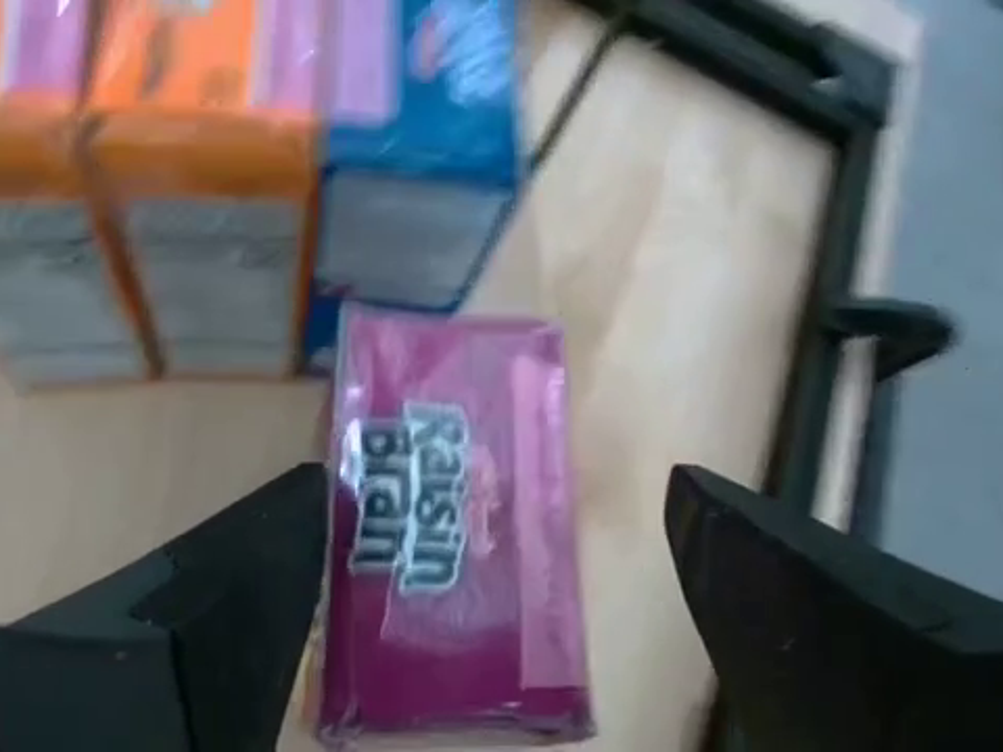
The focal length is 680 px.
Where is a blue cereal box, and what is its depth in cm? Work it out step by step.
Location: (423, 168)
Edge pixels: (323, 179), (517, 193)
Size in the image = √((517 - 323)² + (193 - 179)²) = 195 px
True size ≈ 4.0 cm
Depth = focal length × true size / size in the image = 680 × 4.0 / 195 = 13.9 cm
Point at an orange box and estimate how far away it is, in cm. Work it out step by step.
Location: (201, 103)
Edge pixels: (105, 188), (314, 188)
Size in the image = 314 - 105 = 209 px
True size ≈ 4.0 cm
Depth = focal length × true size / size in the image = 680 × 4.0 / 209 = 13.0 cm
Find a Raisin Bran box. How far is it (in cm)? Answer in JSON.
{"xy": [456, 665], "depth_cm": 10.1}
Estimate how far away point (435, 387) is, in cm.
11.7
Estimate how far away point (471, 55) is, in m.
0.148
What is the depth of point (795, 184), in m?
0.405
